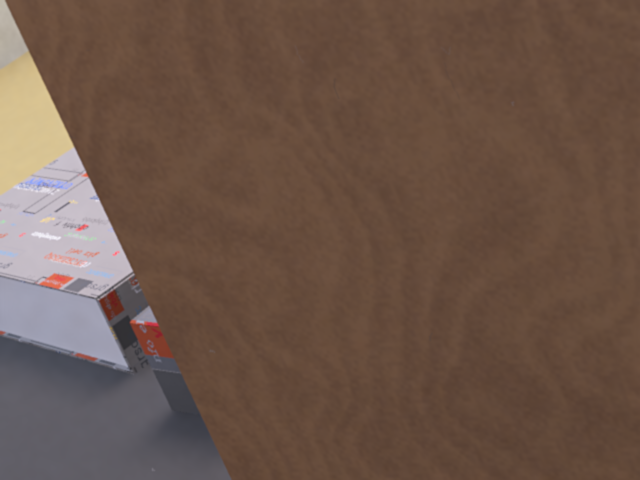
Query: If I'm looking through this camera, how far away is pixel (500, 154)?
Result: 34.0 centimeters.
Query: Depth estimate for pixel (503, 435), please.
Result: 37.7 centimeters.
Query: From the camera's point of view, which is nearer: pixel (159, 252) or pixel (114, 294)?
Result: Pixel (159, 252).
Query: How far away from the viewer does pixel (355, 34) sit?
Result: 34.0 centimeters.
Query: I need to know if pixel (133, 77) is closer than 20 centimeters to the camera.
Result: No.
